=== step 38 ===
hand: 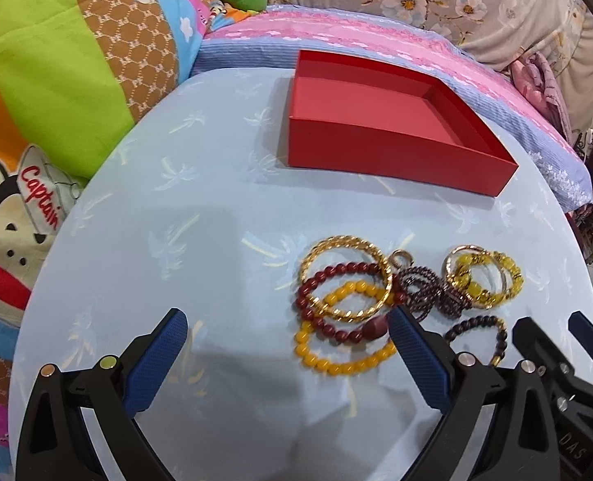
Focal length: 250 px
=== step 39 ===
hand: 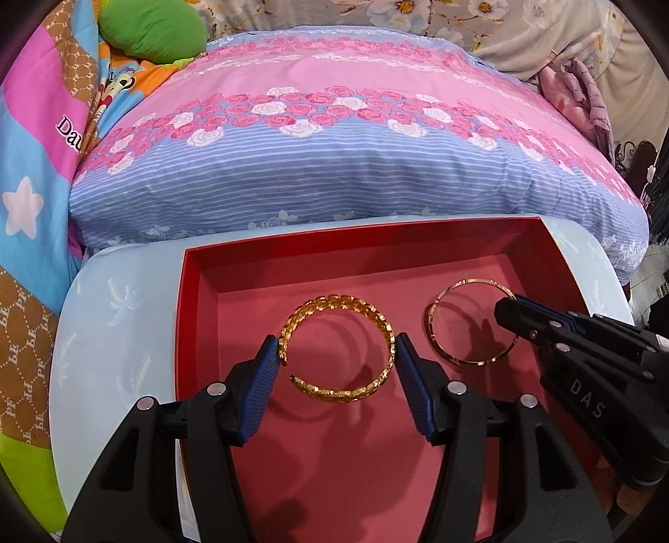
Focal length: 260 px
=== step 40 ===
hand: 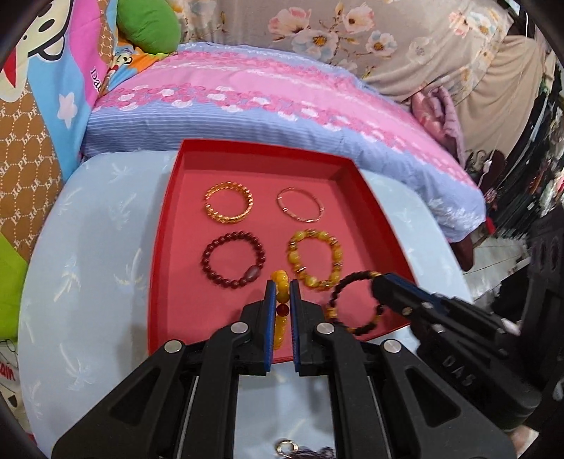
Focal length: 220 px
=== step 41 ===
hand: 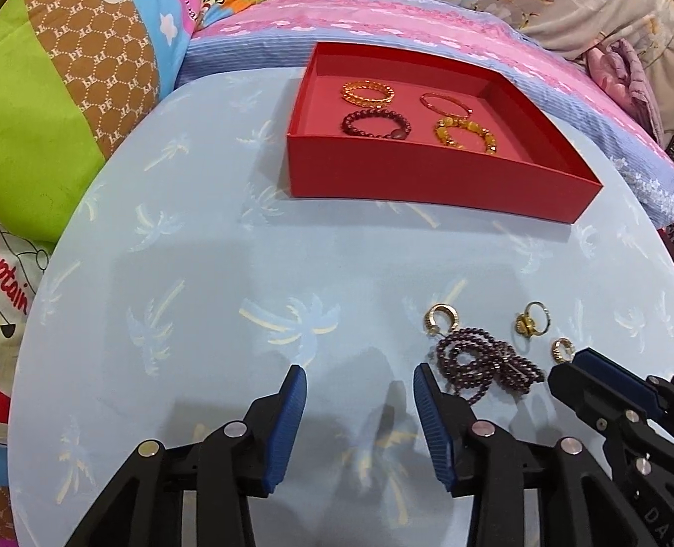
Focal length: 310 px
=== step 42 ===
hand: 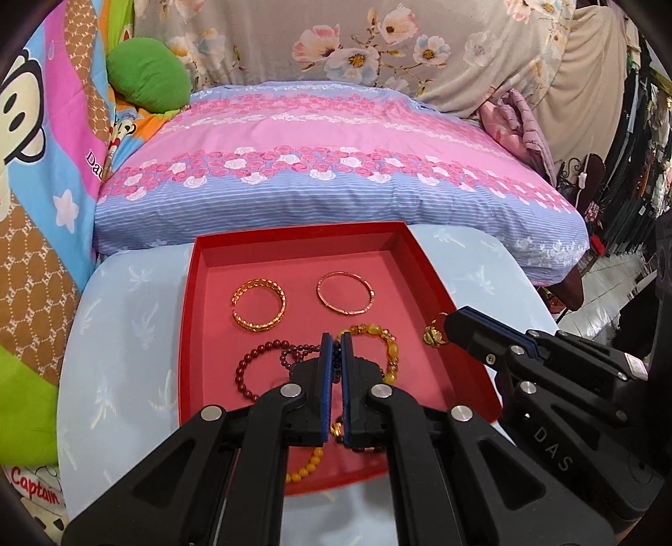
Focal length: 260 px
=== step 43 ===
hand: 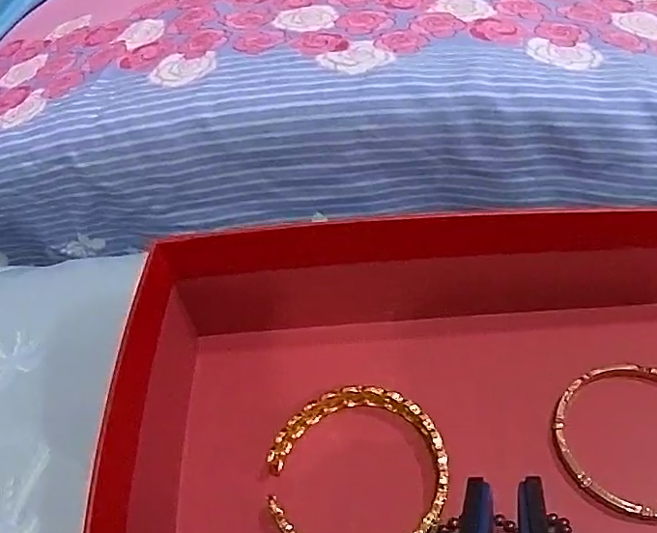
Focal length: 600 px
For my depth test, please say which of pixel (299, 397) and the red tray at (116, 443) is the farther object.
pixel (299, 397)
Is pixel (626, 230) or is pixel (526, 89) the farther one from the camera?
pixel (526, 89)
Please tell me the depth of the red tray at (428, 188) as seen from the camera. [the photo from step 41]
approx. 19.0 centimeters
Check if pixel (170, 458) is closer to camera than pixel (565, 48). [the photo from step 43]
yes
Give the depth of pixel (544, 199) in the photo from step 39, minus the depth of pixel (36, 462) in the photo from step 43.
3.2 centimeters
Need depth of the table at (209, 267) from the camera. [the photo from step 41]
approx. 16.8 centimeters
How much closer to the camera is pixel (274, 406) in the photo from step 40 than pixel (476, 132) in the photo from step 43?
12.3 centimeters
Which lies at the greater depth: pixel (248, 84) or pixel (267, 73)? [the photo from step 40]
pixel (267, 73)
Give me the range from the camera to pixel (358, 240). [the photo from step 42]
approx. 30.6 centimeters
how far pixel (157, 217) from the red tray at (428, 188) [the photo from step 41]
approx. 18.8 centimeters
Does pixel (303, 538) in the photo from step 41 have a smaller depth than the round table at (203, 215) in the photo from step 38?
yes
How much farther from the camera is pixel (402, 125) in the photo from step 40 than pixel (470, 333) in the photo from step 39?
51.9 centimeters
